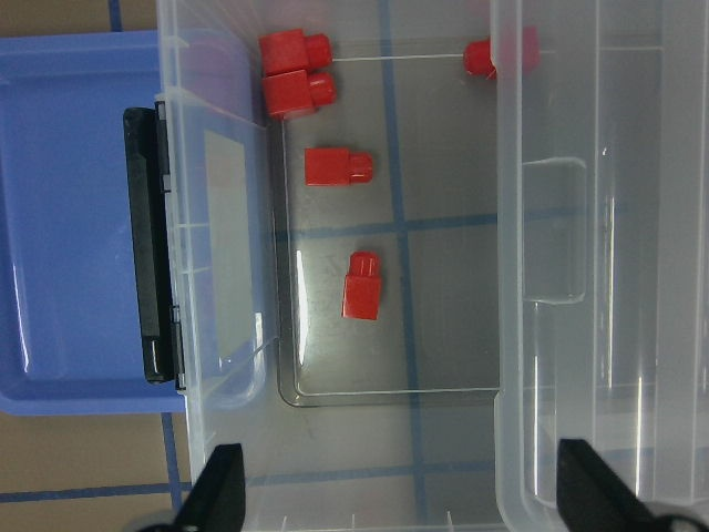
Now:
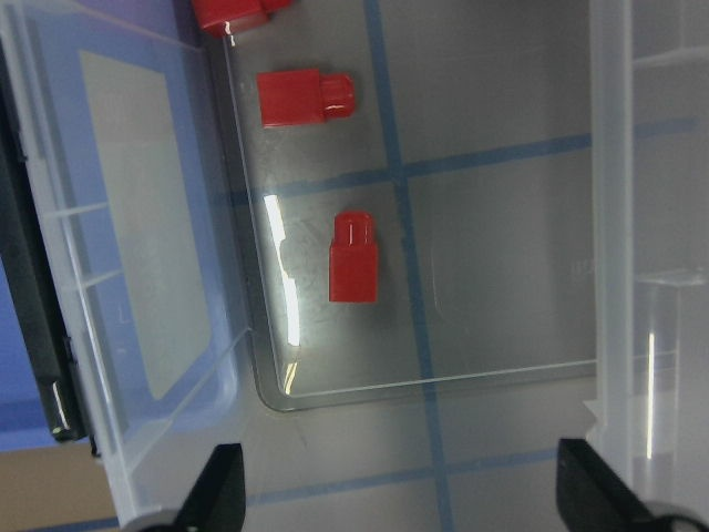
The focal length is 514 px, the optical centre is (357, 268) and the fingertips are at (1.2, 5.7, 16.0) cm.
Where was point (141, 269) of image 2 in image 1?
[221, 270]
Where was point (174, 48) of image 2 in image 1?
[251, 127]
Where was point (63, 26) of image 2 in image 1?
[198, 114]
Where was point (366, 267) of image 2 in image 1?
[371, 294]
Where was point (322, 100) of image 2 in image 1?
[350, 170]
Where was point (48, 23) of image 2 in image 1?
[192, 113]
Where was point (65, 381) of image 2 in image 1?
[163, 339]
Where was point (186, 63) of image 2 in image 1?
[256, 138]
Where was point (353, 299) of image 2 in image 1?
[360, 317]
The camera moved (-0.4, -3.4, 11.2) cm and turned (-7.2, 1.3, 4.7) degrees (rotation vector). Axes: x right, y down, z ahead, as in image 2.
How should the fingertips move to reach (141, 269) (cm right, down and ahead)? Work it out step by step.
Same point in image 1: (221, 270)
Lens distortion: small
With the camera's turn undone = (221, 270) rotated by (7.2, -1.3, -4.7) degrees = (206, 217)
Parallax in x = 206 - 141 = 65 px
Pixels from centre = 206 - 357 = -151 px
Depth = (focal length * move right - pixels from centre * move ahead) / parallax = (514 * (-0.4) - (-151) * 11.2) / 65 = (-205.6 - (-1691.2)) / 65 = 1485.6 / 65 = 22.9 cm
Right of the camera = (x - centre x) * depth / focal length = (141 - 357) * 22.9 / 514 = -9.6 cm
Down from the camera = (y - centre y) * depth / focal length = (269 - 268) * 22.9 / 514 = 0.0 cm
From the fingertips = (right, down, depth) - fingertips = (-9.6, 0.0, 22.9) - (1.2, 5.7, 16.0) = (-10.8, -5.7, 6.9) cm
Between the fingers? no
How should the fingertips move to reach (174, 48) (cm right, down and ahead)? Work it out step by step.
Same point in image 1: (251, 127)
Lens distortion: small
With the camera's turn undone = (251, 127) rotated by (7.2, -1.3, -4.7) degrees = (219, 64)
Parallax in x = 219 - 174 = 45 px
Pixels from centre = 219 - 357 = -138 px
Depth = (focal length * move right - pixels from centre * move ahead) / parallax = (514 * (-0.4) - (-138) * 11.2) / 45 = (-205.6 - (-1545.6)) / 45 = 1340 / 45 = 29.8 cm
Right of the camera = (x - centre x) * depth / focal length = (174 - 357) * 29.8 / 514 = -10.6 cm
Down from the camera = (y - centre y) * depth / focal length = (48 - 268) * 29.8 / 514 = -12.8 cm
From the fingertips = (right, down, depth) - fingertips = (-10.6, -12.8, 29.8) - (1.2, 5.7, 16.0) = (-11.8, -18.5, 13.8) cm
Between the fingers? no
